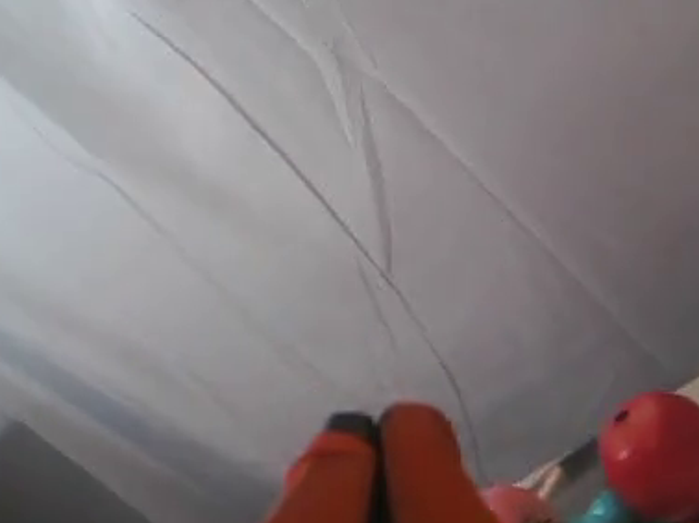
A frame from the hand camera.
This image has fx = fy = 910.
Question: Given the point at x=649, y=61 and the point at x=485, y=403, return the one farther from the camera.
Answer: point at x=485, y=403

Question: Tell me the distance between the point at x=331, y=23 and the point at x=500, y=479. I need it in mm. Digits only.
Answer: 493

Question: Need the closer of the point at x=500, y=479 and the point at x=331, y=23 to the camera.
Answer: point at x=331, y=23

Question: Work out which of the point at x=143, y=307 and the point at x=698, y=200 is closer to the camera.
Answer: point at x=698, y=200

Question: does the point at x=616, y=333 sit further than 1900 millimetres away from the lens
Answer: No.

